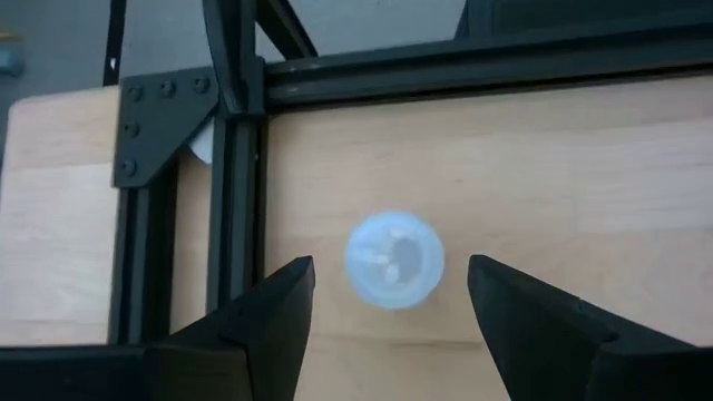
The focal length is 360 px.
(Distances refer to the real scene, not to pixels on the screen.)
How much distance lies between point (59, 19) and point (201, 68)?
6.104 feet

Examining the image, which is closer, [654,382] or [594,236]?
[654,382]

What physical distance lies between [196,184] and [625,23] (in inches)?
8.69

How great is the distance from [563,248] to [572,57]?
0.08 meters

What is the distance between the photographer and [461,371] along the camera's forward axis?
0.526ft

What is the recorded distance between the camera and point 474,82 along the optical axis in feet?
0.54

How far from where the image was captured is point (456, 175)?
6.75 inches

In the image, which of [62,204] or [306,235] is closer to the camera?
[306,235]

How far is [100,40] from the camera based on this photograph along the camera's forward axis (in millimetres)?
1403

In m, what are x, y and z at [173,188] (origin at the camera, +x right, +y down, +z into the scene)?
(-0.107, -0.009, 0.206)

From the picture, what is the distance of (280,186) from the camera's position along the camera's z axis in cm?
19.2

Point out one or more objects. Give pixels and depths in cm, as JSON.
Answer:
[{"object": "black metal frame rail", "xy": [240, 167], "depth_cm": 18.0}, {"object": "tiny white round vial", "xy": [392, 258], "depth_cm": 12.1}]

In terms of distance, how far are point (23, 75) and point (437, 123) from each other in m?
2.00

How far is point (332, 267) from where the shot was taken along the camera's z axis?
17.9cm

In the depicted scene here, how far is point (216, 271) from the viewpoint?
0.17 meters

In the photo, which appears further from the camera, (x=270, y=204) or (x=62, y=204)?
(x=62, y=204)

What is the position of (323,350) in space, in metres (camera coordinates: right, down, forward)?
(-0.017, 0.071, 0.175)

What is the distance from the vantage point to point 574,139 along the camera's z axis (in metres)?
0.16
